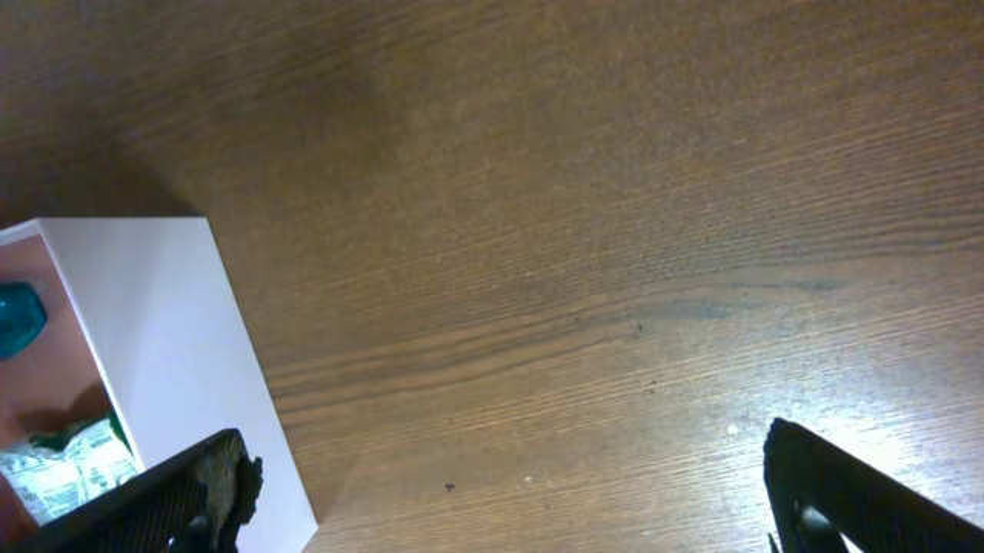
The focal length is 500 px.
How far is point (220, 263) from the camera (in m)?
0.27
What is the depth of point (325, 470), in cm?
28.4
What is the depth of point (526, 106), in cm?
24.8
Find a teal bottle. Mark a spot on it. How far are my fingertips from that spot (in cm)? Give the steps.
Where the fingertips would meet: at (486, 457), depth ≈ 9.5 cm
Teal bottle: at (28, 306), depth ≈ 28.1 cm
Forward = object depth - fingertip depth = 28.1 - 9.5 = 18.6 cm
Right of the fingertips ≈ -26.1 cm
Down from the fingertips ≈ -1.7 cm
Straight-line distance = √(forward² + right² + down²) = √(18.6² + (-26.1)² + (-1.7)²) = 32.1 cm
